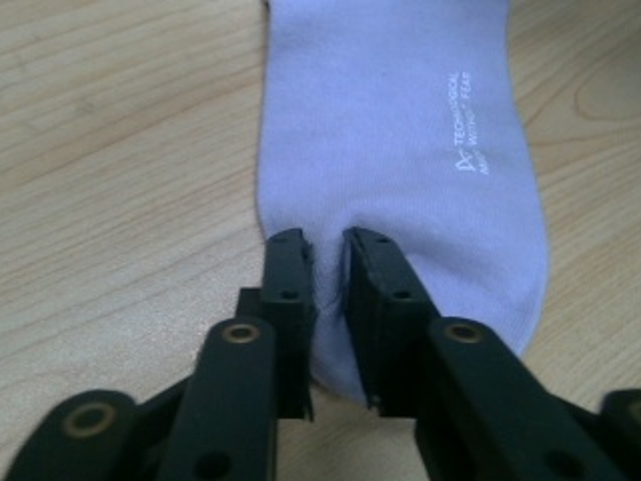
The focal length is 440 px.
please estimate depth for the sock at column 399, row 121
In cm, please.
12.0 cm

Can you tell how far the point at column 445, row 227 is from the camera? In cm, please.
10.2 cm

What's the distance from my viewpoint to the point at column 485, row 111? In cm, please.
13.1 cm

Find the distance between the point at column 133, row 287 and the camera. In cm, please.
10.8 cm

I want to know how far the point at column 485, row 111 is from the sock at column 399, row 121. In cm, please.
2.9 cm

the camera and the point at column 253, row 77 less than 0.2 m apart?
yes

